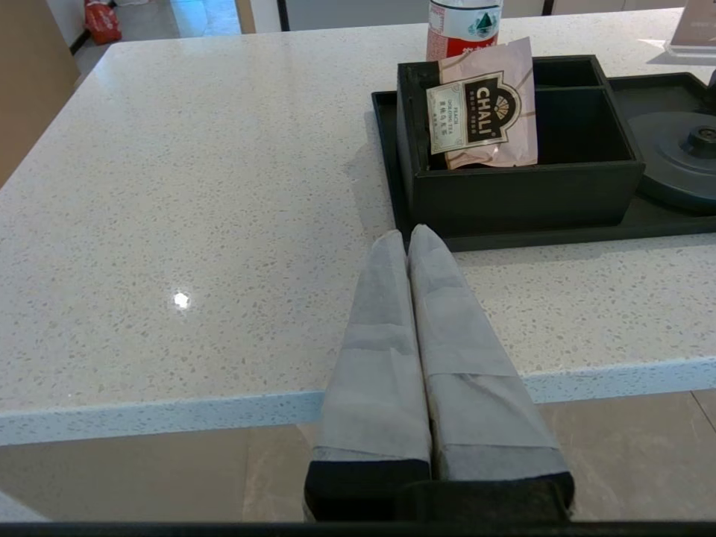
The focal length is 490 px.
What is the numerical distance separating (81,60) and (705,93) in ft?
10.603

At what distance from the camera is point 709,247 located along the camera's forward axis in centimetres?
36.9

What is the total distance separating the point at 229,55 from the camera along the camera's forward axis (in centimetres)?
66.3

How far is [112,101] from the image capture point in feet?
1.895

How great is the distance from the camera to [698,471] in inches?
41.93

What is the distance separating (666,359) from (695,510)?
3.264 feet

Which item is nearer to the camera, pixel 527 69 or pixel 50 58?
pixel 527 69

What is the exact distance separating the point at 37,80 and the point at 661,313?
2.666 meters

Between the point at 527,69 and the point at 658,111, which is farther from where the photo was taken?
the point at 658,111

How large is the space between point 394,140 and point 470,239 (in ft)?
0.533

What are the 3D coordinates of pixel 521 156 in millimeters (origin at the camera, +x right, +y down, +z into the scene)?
(115, -78, 341)

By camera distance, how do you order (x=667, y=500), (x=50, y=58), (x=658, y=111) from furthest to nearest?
(x=50, y=58) → (x=667, y=500) → (x=658, y=111)

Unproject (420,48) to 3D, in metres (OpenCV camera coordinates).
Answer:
(0.085, -0.294, 0.657)

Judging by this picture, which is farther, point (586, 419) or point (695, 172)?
point (586, 419)

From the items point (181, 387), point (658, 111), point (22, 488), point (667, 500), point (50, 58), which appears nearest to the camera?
point (181, 387)

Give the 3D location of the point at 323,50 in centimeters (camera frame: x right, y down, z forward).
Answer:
(-4.6, -29.5, 66.5)

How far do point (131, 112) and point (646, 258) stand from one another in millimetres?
537

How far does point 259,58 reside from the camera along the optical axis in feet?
2.138

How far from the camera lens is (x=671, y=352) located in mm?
306

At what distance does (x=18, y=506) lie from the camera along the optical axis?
386 mm

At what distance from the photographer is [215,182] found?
1.486ft

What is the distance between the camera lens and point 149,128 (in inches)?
20.82

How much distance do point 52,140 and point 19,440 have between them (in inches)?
13.26
